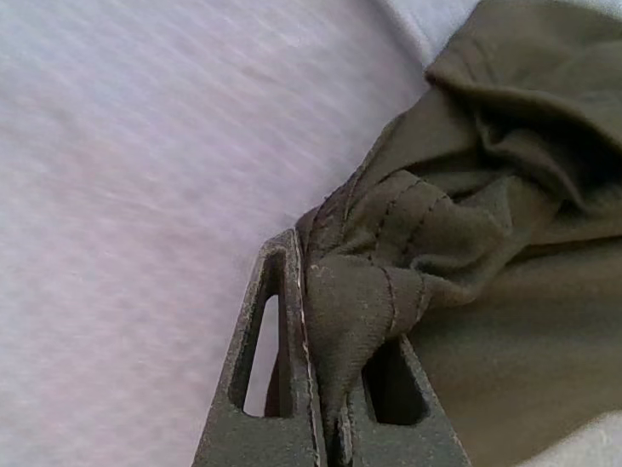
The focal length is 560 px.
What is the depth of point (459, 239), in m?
0.14
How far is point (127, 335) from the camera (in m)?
0.19
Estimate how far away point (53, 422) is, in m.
0.19
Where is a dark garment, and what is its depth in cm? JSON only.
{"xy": [559, 227], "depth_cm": 15.2}
